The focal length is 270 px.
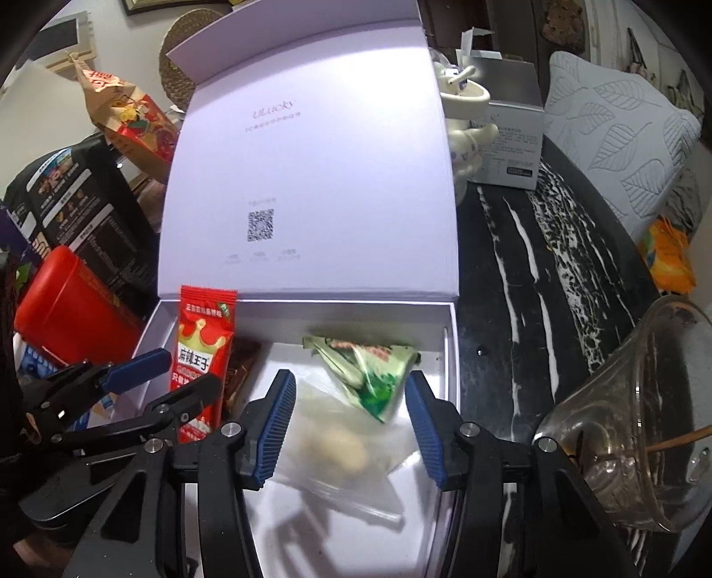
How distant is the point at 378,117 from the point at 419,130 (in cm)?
2.6

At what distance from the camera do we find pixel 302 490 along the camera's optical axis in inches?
5.37

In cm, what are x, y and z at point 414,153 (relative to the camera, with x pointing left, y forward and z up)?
(-3.4, 12.9, 8.0)

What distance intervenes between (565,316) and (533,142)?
0.188 m

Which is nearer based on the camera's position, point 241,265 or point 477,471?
point 477,471

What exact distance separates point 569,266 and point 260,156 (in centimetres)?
26.5

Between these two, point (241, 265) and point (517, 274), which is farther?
point (517, 274)

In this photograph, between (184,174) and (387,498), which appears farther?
(184,174)

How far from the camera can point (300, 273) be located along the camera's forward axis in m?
0.149

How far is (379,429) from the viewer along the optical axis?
5.93 inches

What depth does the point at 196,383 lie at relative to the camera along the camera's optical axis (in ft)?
0.421

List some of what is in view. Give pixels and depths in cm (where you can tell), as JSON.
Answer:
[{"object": "red container", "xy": [66, 311]}, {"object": "green snack packet", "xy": [370, 374], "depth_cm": 15.1}, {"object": "glass cup", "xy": [631, 414]}, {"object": "red snack packet", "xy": [200, 359], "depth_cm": 15.5}, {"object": "black printed bag", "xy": [76, 209]}, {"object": "black marble table", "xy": [534, 275], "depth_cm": 19.2}]

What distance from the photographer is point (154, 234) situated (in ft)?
0.772

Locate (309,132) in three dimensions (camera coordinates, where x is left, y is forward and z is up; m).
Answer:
(0.025, 0.144, 0.105)

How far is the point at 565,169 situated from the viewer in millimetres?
274

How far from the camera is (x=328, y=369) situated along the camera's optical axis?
0.593 ft

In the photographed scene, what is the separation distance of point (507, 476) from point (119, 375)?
20.3 cm

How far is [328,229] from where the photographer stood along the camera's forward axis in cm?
14.3
